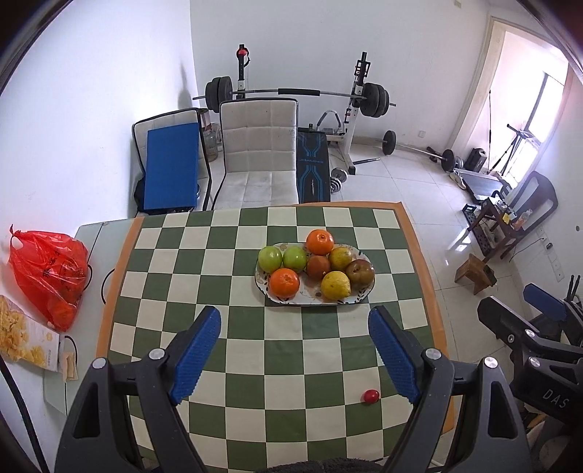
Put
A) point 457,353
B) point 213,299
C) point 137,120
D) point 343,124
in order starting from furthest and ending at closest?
point 343,124 → point 457,353 → point 137,120 → point 213,299

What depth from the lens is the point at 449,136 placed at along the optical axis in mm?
2072

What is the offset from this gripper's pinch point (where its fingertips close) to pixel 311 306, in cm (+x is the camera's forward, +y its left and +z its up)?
(34.5, -4.0, -9.6)

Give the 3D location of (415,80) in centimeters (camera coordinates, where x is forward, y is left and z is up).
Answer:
(155.3, -125.8, 171.4)

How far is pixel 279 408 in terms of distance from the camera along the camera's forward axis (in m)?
0.350

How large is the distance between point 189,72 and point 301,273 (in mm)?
2023

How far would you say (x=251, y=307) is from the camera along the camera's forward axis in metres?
0.468

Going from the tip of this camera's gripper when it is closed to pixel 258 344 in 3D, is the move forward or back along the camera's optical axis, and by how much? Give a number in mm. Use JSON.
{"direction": "forward", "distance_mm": 293}

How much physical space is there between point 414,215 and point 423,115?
4.349 feet

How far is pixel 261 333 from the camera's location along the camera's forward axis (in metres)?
0.438

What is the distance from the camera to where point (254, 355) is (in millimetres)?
409

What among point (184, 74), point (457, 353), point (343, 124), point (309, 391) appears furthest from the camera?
point (343, 124)

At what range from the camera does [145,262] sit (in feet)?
1.668

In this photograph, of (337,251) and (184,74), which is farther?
(184,74)

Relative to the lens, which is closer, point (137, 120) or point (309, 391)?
point (309, 391)

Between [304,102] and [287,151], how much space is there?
1.139 metres

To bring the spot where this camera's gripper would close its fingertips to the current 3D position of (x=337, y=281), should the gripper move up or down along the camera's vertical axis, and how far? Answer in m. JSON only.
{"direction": "down", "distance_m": 0.033}

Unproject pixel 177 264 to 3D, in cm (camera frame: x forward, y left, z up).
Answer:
(51.3, 29.5, -4.4)

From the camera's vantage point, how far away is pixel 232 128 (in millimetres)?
993

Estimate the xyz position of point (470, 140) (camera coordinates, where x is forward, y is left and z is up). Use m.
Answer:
(1.958, -2.286, 1.386)

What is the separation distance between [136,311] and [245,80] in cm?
179.9

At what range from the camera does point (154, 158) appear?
0.898 m

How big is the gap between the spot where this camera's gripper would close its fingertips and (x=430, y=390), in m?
0.091

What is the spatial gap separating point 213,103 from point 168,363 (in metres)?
1.828

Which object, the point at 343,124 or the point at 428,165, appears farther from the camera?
the point at 428,165

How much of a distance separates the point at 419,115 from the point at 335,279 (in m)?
2.523

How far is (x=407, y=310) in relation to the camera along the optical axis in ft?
1.560
